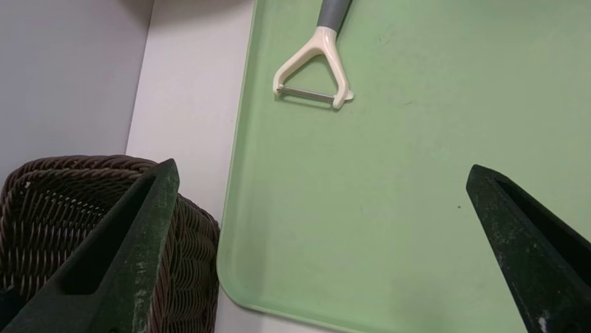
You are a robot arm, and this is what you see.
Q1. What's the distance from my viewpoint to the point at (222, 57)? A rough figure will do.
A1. ~38 centimeters

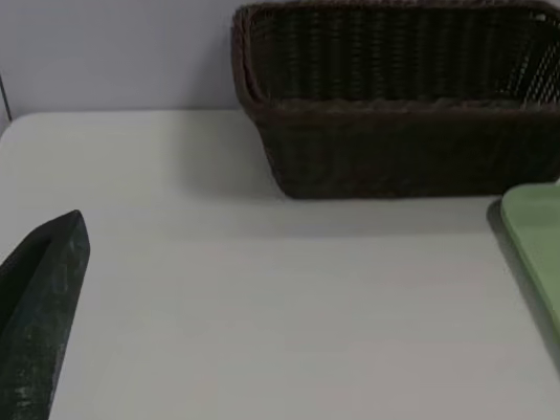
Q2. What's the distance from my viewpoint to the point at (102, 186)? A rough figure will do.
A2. ~57 centimeters

